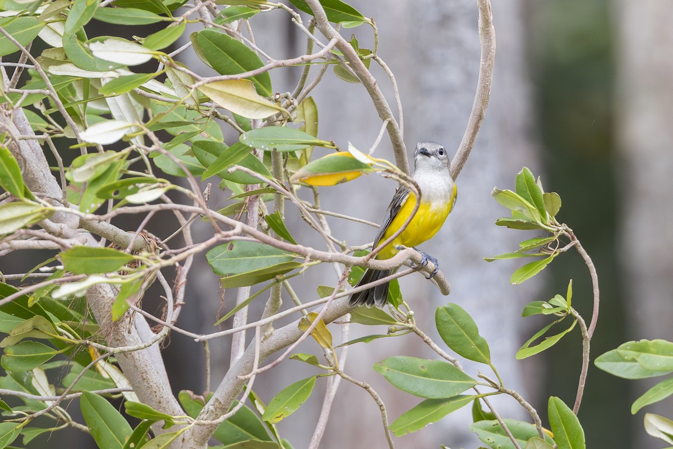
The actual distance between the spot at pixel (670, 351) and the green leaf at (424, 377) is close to 0.179 meters.
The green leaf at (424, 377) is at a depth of 0.745 meters.
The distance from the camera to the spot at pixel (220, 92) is 0.676 meters.
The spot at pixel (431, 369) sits 0.744 meters from the camera.
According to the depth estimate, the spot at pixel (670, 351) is 0.658 meters from the camera.
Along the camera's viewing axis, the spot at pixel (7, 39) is 0.732 meters out.
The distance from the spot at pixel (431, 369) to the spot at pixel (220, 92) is 0.254 meters.
